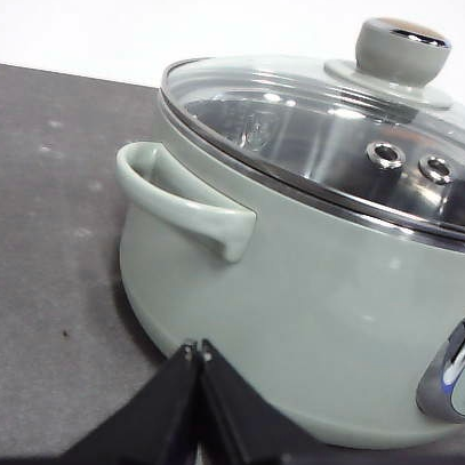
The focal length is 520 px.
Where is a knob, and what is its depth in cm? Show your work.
Location: (400, 51)
Opposite edges: (358, 38), (441, 66)
Size in the image = √((441 - 358)² + (66 - 38)²) = 88 px
Physical size ≈ 4.4 cm
Distance from the camera = focal length · physical size / size in the image = 520 · 4.4 / 88 = 26.0 cm
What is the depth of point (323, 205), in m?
0.202
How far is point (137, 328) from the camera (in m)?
0.322
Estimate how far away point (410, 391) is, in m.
0.234
